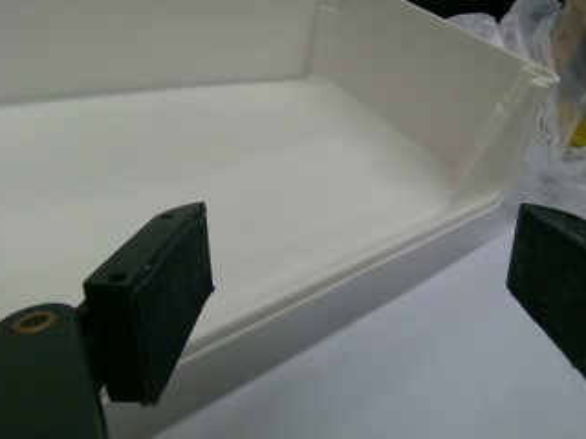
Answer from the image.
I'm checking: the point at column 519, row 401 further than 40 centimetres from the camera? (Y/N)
N
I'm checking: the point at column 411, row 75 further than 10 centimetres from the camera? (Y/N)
Y
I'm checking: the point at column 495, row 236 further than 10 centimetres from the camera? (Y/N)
Y
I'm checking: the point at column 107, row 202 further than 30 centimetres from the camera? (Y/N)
N
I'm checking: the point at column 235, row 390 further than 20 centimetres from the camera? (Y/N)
N
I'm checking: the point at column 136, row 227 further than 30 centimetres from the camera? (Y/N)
N
